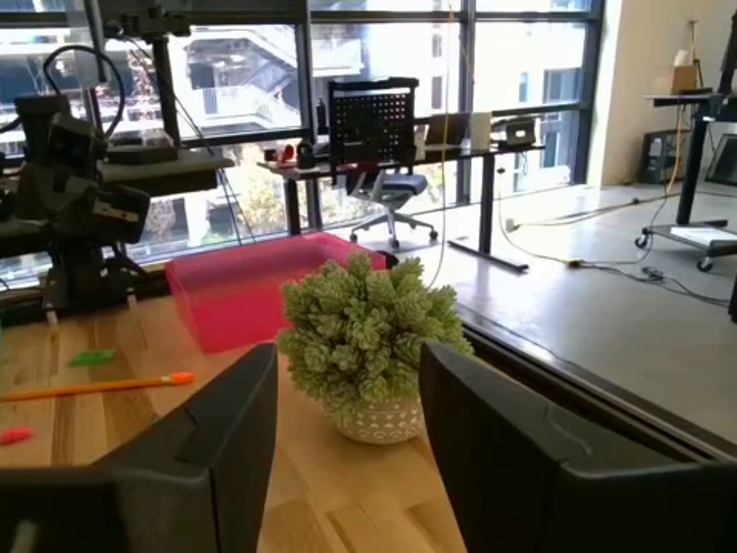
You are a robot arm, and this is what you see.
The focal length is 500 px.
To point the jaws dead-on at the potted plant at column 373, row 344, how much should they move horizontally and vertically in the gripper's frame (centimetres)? You'd move 3.4 centimetres right and 10.5 centimetres down.
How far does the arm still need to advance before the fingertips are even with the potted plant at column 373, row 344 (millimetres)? 205 millimetres along the approach axis.
